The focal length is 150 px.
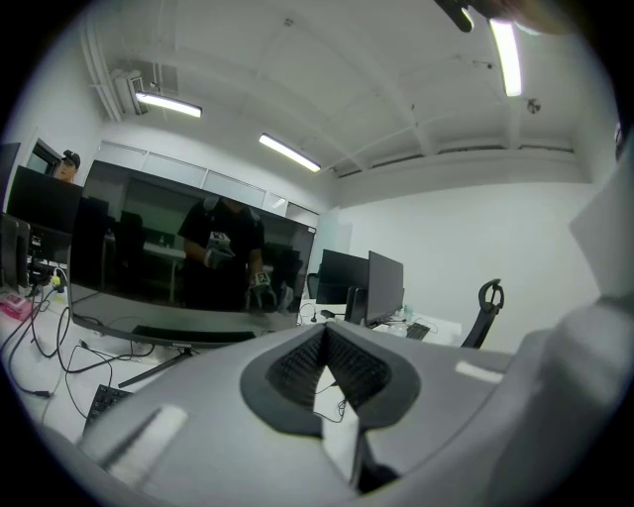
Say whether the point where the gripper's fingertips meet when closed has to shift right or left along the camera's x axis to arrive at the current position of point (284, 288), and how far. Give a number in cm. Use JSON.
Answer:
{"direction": "left", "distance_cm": 10.3}

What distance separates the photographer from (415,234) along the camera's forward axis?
2082mm

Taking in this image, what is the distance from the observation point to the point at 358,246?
2856mm

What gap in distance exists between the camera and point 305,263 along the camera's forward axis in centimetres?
43.9

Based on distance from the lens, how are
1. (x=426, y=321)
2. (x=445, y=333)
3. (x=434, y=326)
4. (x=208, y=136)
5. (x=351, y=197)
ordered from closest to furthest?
(x=445, y=333) → (x=434, y=326) → (x=426, y=321) → (x=208, y=136) → (x=351, y=197)

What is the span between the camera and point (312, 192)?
11.173ft

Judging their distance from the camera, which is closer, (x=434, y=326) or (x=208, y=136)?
(x=434, y=326)

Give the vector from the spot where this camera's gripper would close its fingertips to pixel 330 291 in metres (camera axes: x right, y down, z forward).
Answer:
(0.067, 0.208, 0.849)

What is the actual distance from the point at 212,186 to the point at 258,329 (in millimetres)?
2780

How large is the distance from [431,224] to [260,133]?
11.683ft

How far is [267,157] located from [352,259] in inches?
112.20

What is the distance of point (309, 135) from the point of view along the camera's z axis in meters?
2.533

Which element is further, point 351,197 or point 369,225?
point 351,197

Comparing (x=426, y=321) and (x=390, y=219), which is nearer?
(x=426, y=321)

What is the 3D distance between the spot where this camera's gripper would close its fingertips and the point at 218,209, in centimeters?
32.2

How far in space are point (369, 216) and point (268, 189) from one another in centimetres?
205.9

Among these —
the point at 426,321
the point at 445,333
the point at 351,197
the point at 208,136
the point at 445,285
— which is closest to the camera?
the point at 445,333

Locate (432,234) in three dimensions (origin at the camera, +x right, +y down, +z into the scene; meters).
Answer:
(1.674, -0.263, 1.891)

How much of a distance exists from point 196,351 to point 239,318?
22.3 cm

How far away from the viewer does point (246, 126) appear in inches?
89.07

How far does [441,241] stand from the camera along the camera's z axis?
1784mm

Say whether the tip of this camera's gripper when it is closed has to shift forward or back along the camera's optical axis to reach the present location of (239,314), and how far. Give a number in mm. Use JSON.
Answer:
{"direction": "forward", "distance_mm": 214}

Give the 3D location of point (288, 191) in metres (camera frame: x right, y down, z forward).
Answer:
(-0.646, -1.294, 3.029)

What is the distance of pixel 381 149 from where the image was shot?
2.505 meters

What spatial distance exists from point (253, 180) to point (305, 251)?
2792 mm

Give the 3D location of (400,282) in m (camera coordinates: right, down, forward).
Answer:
(0.626, 0.236, 1.050)

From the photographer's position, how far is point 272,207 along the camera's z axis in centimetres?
285.6
